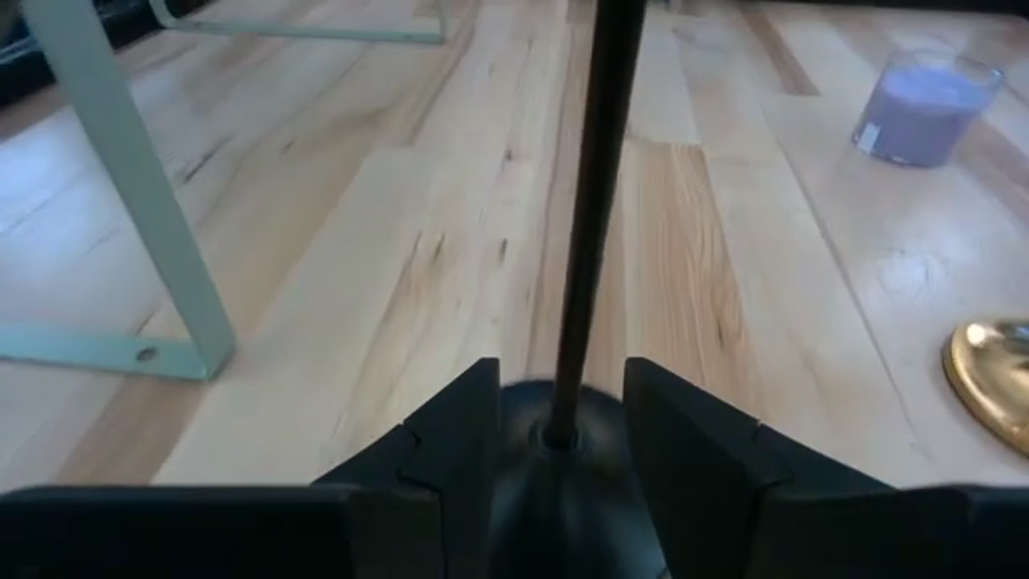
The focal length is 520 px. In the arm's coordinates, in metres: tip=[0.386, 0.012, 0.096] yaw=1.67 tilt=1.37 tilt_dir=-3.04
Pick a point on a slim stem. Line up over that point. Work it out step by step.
Slim stem: at (587, 209)
Spot straight below the gripper: (565, 394)
Gap right in the image ≈ 0.001 m
Gap up in the image ≈ -0.011 m (measured in the arm's xy plane; from this camera angle, the point appears above the landing spot)
Image right, in the arm's axes = (cos(yaw), sin(yaw)) = (cos(1.67), sin(1.67)) = (-0.099, 0.995)
Image up, in the arm's axes = (-sin(yaw), cos(yaw)) = (-0.995, -0.099)
Move = gap right × image right + gap up × image up = 0.001 × (-0.099, 0.995) + (-0.011) × (-0.995, -0.099) = (0.011, 0.002) m
New position = tip + move = (0.386, 0.012) + (0.011, 0.002) = (0.397, 0.014) m
Length of the move = √(0.011² + 0.002²) = 0.011 m
Lined up before moving (within 0.02 m)? 0.011 < 0.02, so yes
